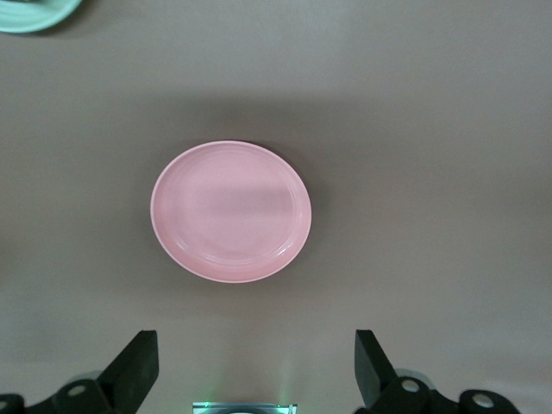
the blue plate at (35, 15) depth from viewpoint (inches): 13.0
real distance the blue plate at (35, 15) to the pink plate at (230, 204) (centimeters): 28.0
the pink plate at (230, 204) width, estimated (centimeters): 20.0
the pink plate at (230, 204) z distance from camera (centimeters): 43.8
